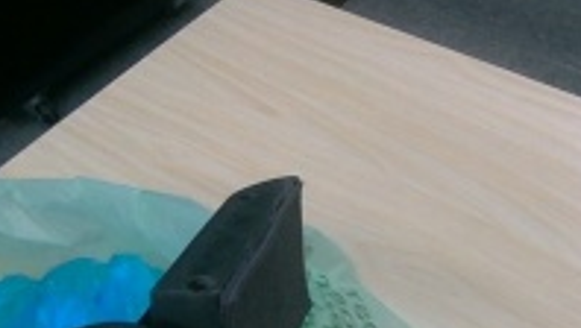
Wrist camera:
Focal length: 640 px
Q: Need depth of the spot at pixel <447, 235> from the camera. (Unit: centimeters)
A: Estimated at 34.6 cm.
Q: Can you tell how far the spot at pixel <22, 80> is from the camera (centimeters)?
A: That's 132.8 cm.
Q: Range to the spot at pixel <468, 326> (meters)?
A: That's 0.308 m.
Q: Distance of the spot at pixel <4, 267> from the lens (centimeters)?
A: About 28.4 cm from the camera.
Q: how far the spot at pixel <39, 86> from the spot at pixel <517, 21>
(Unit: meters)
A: ~1.008 m
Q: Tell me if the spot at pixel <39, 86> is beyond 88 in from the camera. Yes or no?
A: no
